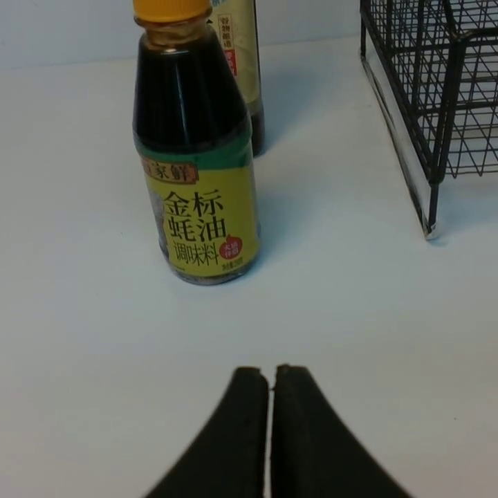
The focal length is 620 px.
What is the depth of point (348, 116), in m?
0.462
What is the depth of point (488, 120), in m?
0.444
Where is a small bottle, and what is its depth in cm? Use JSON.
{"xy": [196, 159], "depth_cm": 28.3}
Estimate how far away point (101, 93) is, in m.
0.512
